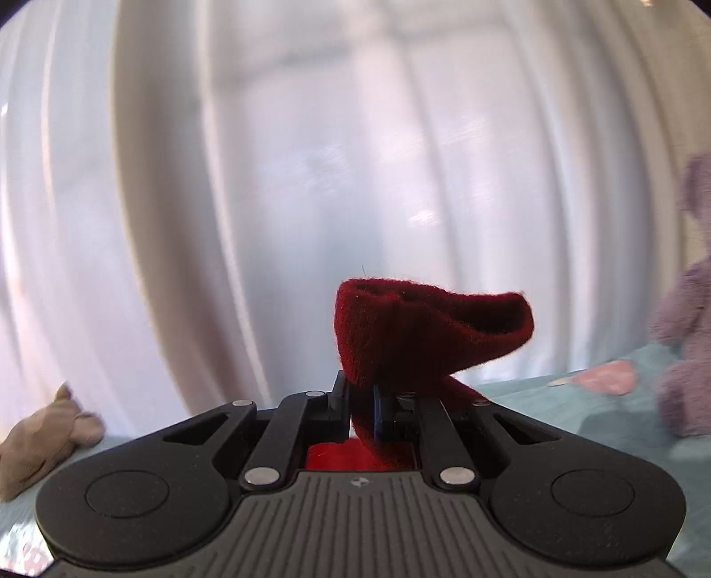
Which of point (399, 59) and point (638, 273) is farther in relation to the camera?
point (638, 273)

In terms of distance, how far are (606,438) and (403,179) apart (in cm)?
37.4

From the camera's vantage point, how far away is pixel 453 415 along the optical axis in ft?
0.276

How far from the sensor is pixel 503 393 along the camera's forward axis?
1.254ft

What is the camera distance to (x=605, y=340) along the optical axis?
0.429 m

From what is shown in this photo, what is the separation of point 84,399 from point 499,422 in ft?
2.699

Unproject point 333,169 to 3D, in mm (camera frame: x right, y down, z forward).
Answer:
(-31, -167, 387)

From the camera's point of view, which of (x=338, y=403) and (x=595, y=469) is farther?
(x=338, y=403)

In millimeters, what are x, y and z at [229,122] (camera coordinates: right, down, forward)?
(-171, -241, 369)

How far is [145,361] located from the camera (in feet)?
1.535

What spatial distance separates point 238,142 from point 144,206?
0.170 meters

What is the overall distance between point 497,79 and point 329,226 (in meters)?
0.295

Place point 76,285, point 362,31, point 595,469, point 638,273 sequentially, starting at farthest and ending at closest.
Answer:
point 76,285, point 638,273, point 362,31, point 595,469

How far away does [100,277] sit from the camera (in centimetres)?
42.6

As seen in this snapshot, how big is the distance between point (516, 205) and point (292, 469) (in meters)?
0.415

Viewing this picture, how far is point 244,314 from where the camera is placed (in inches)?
17.32

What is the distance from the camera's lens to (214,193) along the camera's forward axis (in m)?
0.395

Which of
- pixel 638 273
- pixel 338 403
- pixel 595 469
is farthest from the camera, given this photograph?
pixel 638 273

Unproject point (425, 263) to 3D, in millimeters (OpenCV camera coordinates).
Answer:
(87, -52, 424)

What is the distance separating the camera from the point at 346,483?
0.055 m

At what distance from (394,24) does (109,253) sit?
534 mm

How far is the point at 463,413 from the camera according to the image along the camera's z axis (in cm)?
8.5

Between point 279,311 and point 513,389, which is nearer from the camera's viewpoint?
point 513,389
